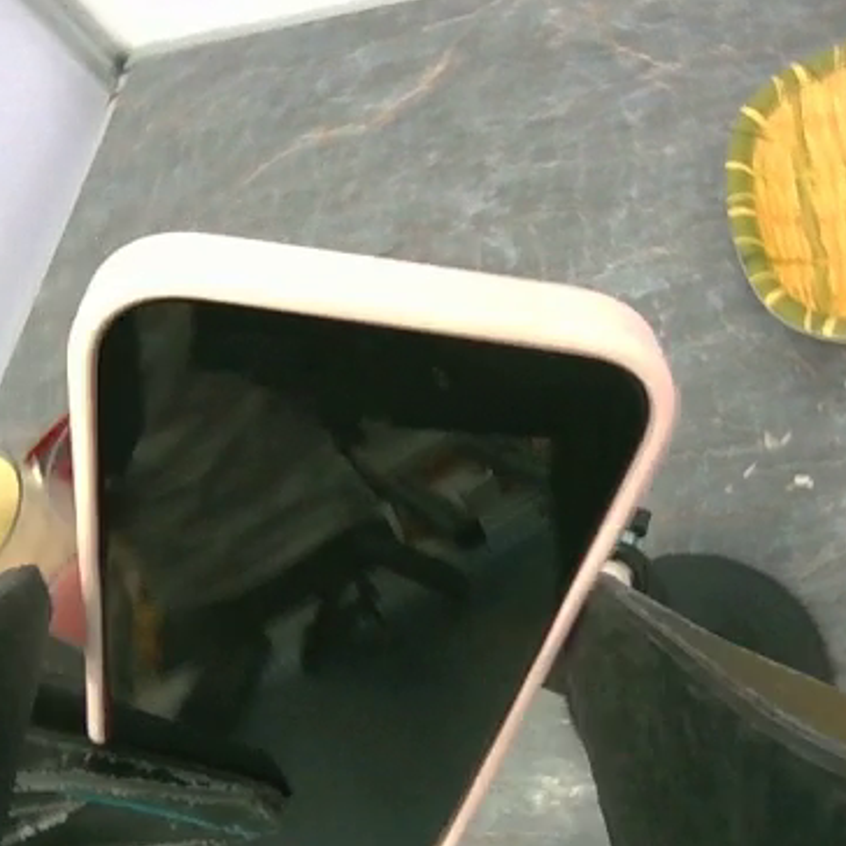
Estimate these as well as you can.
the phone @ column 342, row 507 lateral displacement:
right 0.6 cm
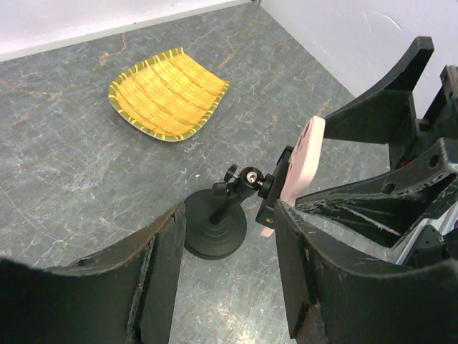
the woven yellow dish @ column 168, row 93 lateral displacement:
left 12.0 cm
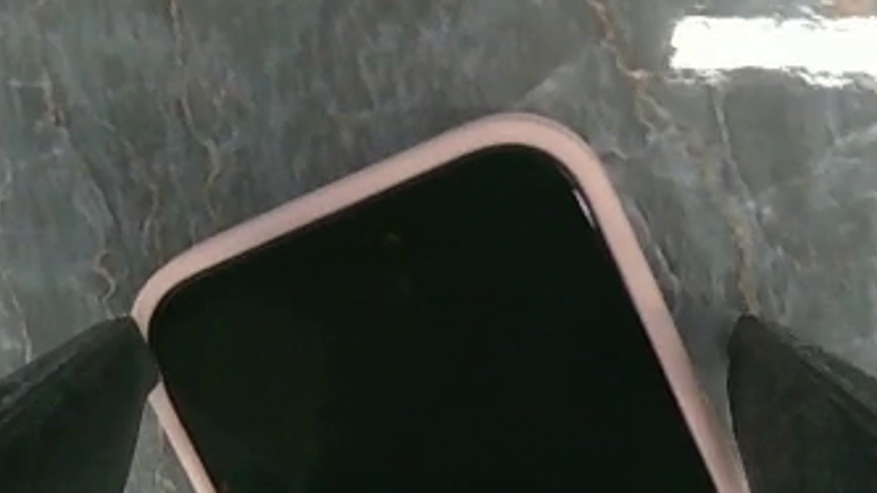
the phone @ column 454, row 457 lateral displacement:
right 0.3 cm
